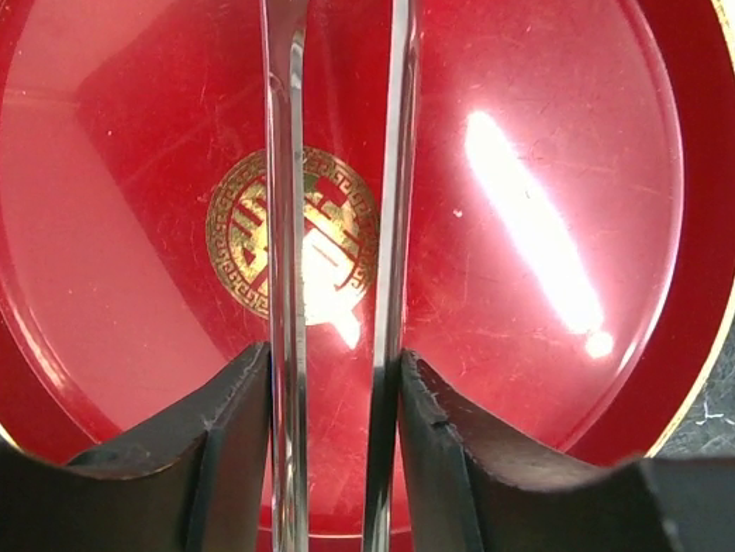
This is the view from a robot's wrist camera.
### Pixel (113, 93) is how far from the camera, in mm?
206 millimetres

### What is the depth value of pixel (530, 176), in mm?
198 millimetres

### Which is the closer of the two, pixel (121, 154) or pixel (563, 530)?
pixel (563, 530)

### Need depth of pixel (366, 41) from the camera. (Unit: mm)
192 millimetres

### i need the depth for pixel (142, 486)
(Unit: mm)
53 millimetres

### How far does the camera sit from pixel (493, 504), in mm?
60 millimetres

